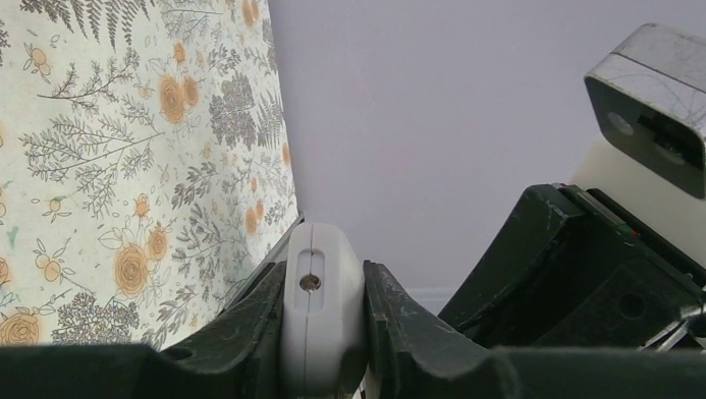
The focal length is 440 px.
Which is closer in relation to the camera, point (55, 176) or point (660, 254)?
point (660, 254)

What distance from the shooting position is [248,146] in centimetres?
60.9

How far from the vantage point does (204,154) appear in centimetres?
47.7

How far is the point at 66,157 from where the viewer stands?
0.937 ft

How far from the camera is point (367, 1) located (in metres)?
0.742

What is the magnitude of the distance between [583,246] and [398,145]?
65.0 centimetres

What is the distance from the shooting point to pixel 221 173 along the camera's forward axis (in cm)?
51.9

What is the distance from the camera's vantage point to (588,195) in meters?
0.164

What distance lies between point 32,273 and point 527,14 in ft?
2.435

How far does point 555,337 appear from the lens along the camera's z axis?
149 millimetres

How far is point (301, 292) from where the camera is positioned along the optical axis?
102 millimetres

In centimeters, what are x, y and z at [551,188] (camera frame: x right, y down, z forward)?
(7.4, -0.4, 16.6)

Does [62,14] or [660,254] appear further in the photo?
[62,14]

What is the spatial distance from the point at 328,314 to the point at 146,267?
0.313 metres

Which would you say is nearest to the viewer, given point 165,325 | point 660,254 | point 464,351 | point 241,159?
point 464,351

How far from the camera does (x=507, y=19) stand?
722 mm

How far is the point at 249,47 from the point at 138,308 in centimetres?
42.5

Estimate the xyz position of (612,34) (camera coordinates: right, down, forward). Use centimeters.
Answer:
(40.9, -26.1, 70.7)

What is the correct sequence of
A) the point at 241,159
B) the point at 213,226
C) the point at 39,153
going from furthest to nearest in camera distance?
the point at 241,159, the point at 213,226, the point at 39,153

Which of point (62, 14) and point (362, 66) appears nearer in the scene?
point (62, 14)

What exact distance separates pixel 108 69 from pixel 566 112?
27.03 inches

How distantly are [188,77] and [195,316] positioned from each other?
0.807 feet

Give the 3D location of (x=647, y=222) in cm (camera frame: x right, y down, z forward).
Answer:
(10.1, 0.8, 15.2)
